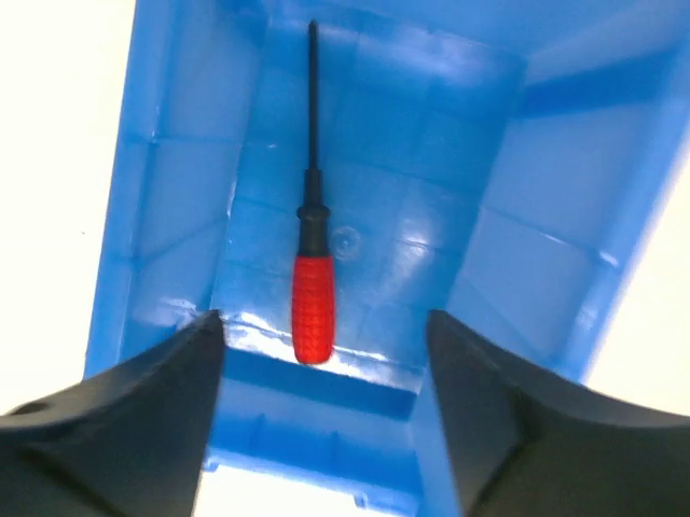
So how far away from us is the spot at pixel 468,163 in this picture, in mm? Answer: 242mm
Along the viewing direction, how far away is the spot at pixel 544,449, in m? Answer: 0.067m
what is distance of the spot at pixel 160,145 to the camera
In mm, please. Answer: 133mm
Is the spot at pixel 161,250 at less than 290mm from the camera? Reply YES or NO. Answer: YES
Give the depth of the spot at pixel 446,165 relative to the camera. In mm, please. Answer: 243mm
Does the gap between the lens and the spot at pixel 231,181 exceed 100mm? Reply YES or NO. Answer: YES
